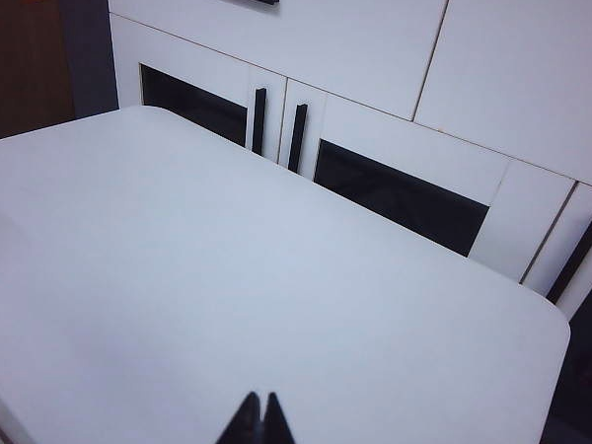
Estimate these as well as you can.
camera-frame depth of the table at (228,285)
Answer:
About 45.5 centimeters.
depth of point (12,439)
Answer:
About 31.0 centimeters.
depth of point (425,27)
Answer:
About 51.7 centimeters.
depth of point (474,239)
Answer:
About 59.5 centimeters.
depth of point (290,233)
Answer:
About 54.3 centimeters.
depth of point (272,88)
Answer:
About 68.0 centimeters.
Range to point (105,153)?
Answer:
About 63.8 centimeters.
